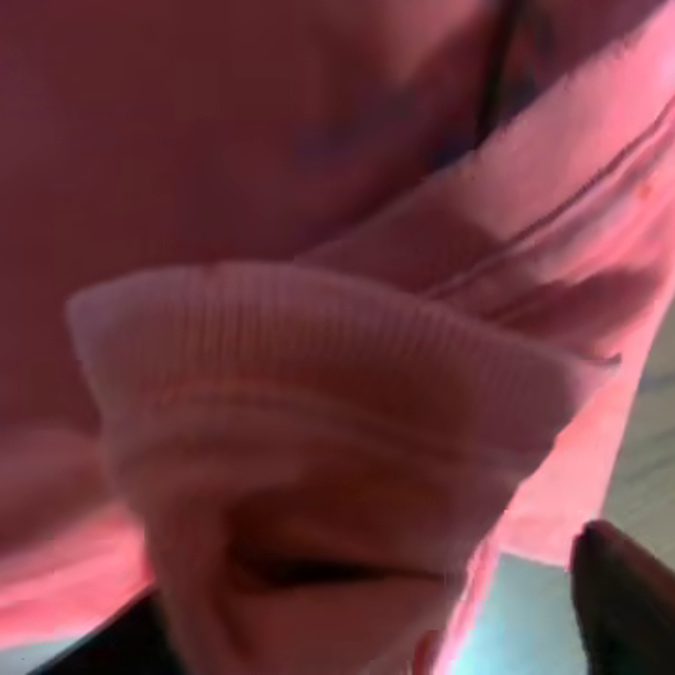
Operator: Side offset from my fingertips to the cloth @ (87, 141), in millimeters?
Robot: left by 63 mm
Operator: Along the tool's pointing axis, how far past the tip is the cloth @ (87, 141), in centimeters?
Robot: 5.0 cm
